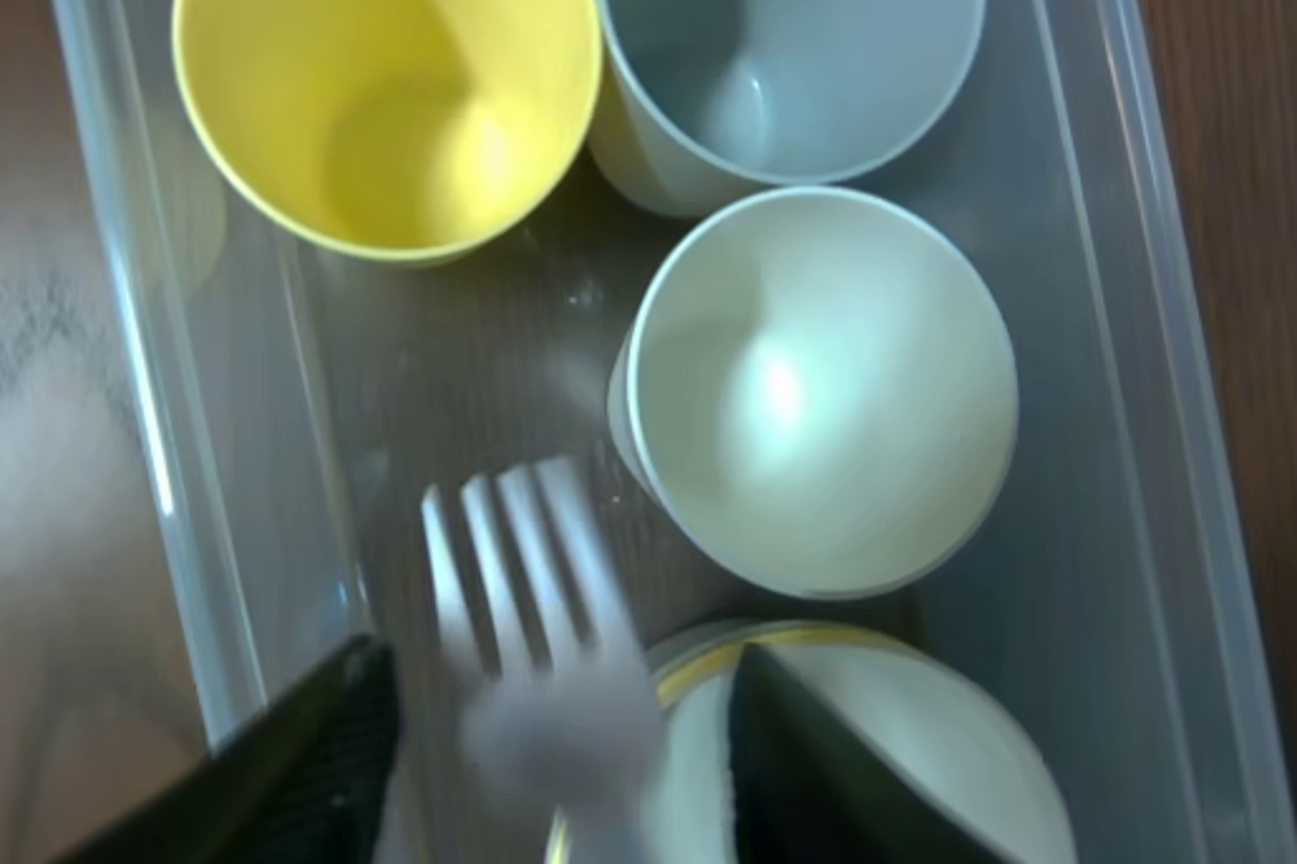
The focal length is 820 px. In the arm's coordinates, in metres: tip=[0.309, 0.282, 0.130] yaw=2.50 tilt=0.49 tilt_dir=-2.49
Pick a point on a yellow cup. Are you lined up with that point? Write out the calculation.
Yellow cup: pixel (389, 74)
Where the gripper would land: (483, 547)
Gap right in the image ≈ -0.027 m
Gap up in the image ≈ 0.127 m
Image right, in the arm's axes = (cos(yaw), sin(yaw)) = (cos(2.50), sin(2.50)) = (-0.801, 0.598)
Image up, in the arm's axes = (-sin(yaw), cos(yaw)) = (-0.598, -0.801)
Move = gap right · image right + gap up · image up = -0.027 · (-0.801, 0.598) + 0.127 · (-0.598, -0.801) = (-0.054, -0.118) m
Target = tip + move = (0.309, 0.282) + (-0.054, -0.118) = (0.255, 0.164) m
Length of the move = √((-0.054)² + (-0.118)²) = 0.130 m
Lined up (within 0.02 m)? 0.130 ≥ 0.02, so no
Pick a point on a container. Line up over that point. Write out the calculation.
Container: pixel (348, 381)
Where the gripper would land: (483, 547)
Gap right in the image ≈ -0.039 m
Gap up in the image ≈ 0.047 m
Image right, in the arm's axes = (cos(yaw), sin(yaw)) = (cos(2.50), sin(2.50)) = (-0.801, 0.598)
Image up, in the arm's axes = (-sin(yaw), cos(yaw)) = (-0.598, -0.801)
Move = gap right · image right + gap up · image up = -0.039 · (-0.801, 0.598) + 0.047 · (-0.598, -0.801) = (0.003, -0.061) m
Target = tip + move = (0.309, 0.282) + (0.003, -0.061) = (0.312, 0.221) m
Length of the move = √(0.003² + (-0.061)²) = 0.061 m
Already lined up (within 0.02 m)? 0.061 ≥ 0.02, so no
